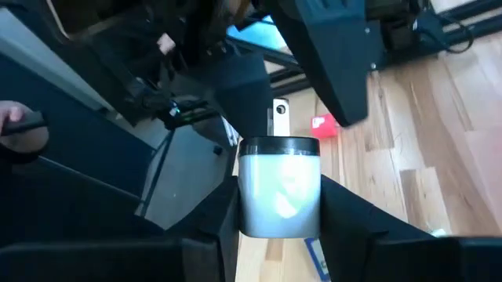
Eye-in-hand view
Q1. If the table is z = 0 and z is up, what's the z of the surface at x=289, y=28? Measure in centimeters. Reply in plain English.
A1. It's 34.5 centimeters up.

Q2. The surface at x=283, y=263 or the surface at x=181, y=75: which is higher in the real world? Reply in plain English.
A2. It's the surface at x=181, y=75.

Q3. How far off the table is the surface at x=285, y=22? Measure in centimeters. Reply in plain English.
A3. Its height is 34.6 centimeters.

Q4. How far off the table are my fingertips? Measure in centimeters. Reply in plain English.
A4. The tips are 30.0 centimeters up.

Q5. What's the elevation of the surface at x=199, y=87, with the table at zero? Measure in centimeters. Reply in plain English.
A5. Its height is 31.9 centimeters.

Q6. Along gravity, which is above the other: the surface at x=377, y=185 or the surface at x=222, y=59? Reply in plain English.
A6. The surface at x=222, y=59 is higher.

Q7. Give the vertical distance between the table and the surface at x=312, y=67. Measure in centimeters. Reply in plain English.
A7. Its height is 33.3 centimeters.

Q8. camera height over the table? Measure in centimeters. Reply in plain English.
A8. The camera is at 39.0 centimeters.

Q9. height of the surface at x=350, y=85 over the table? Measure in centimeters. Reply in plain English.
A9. Its height is 32.3 centimeters.

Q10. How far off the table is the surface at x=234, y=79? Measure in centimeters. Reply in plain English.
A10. Its height is 30.8 centimeters.

